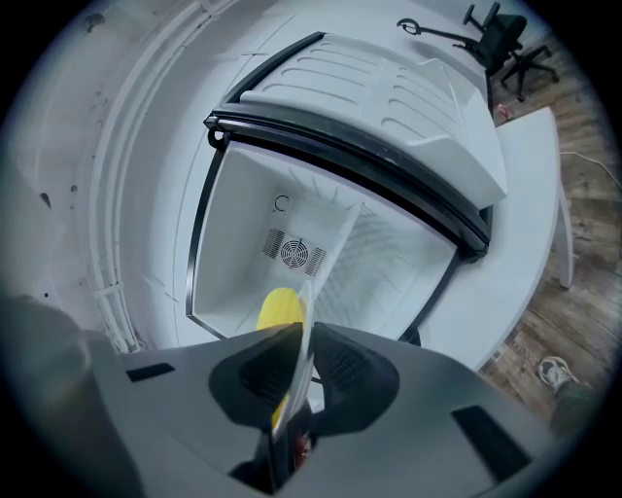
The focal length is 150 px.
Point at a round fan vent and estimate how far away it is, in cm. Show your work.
Pixel: (294, 255)
Endpoints: (294, 240), (294, 267)
Size in the image = 267 - 240 = 27 px
Physical size ≈ 8.2 cm
Distance from the camera = focal length · physical size / size in the image = 150 · 8.2 / 27 = 45.6 cm
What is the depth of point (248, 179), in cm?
27.6
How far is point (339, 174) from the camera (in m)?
0.19
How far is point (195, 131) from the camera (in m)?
0.79
